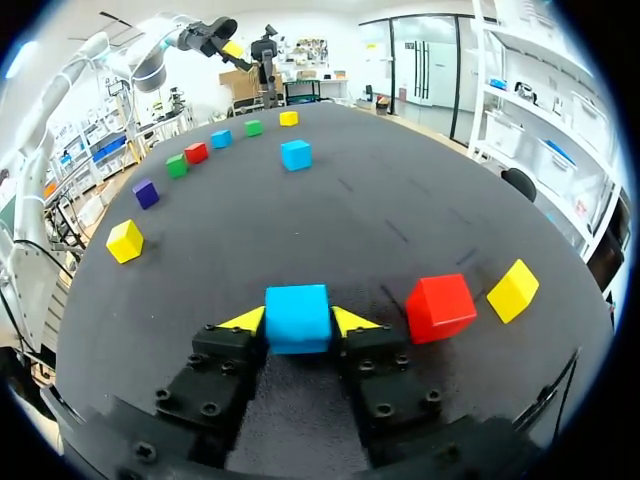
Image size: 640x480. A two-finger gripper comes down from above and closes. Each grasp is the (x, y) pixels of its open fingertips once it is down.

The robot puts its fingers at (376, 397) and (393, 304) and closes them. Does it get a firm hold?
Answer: No

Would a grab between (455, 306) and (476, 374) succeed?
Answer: No

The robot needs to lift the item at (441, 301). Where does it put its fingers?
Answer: [[419, 368], [441, 274]]

